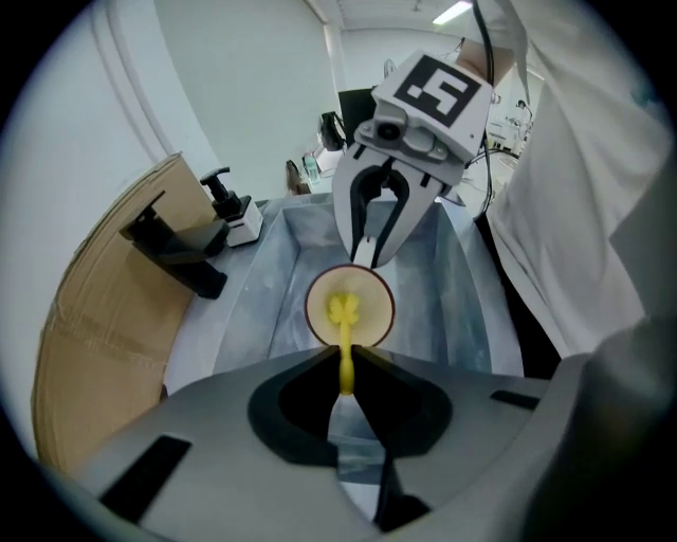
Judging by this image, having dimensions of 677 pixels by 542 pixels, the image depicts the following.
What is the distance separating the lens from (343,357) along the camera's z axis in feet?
0.331

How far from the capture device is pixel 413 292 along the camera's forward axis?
0.311 meters

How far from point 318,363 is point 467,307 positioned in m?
0.221

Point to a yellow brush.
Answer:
[344, 337]

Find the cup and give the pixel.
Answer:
[373, 302]

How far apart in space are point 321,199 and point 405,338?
0.329 metres

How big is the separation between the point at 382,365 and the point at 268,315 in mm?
285

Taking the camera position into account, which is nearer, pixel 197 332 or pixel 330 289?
pixel 330 289

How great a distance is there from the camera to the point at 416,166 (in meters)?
0.118

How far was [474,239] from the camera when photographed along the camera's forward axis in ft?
0.693

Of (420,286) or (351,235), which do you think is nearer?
(351,235)

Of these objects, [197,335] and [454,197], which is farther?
[454,197]

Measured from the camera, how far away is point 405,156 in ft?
0.387

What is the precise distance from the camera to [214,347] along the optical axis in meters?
0.178

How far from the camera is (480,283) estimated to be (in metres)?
0.173

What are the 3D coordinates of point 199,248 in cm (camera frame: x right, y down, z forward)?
(-12.9, -1.9, 11.6)

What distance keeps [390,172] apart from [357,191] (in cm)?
3.6

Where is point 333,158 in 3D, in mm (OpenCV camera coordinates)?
(-85, -1257, 1589)

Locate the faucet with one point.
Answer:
(175, 249)

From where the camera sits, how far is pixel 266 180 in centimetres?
78.2
